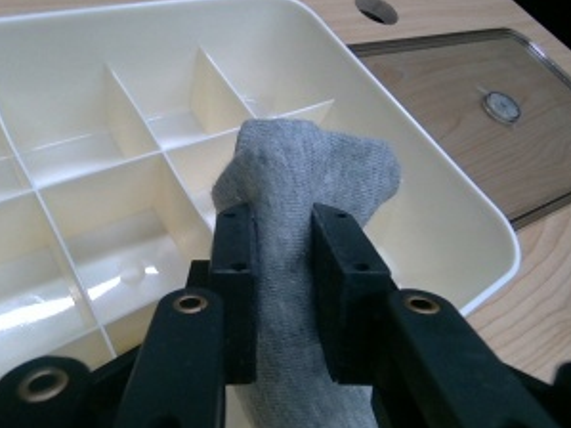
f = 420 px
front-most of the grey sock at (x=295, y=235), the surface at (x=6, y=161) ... grey sock at (x=295, y=235)
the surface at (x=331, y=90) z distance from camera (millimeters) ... 250
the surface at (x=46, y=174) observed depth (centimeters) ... 20.8
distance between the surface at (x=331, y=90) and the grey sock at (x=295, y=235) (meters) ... 0.173
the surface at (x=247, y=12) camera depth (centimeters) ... 23.9
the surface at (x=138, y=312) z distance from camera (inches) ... 5.7
